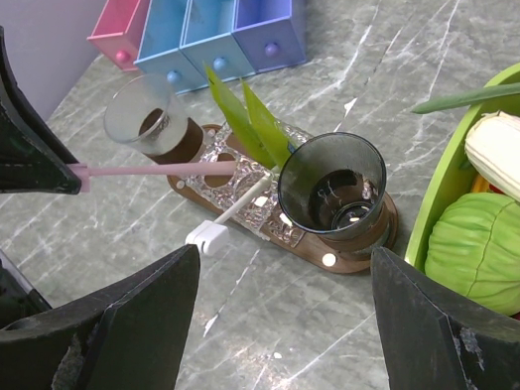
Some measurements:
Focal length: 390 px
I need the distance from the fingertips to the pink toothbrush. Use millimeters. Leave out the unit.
241
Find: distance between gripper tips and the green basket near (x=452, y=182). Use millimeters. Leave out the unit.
235
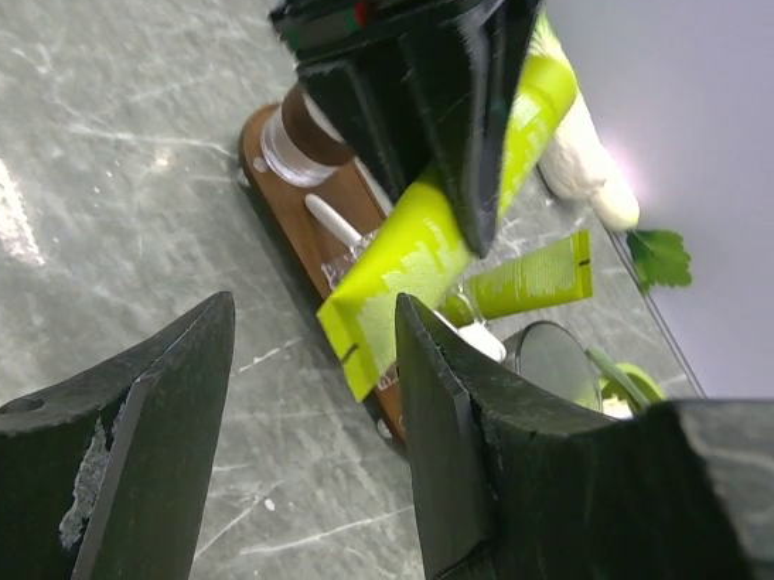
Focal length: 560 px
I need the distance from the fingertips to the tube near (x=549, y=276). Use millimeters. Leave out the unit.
239
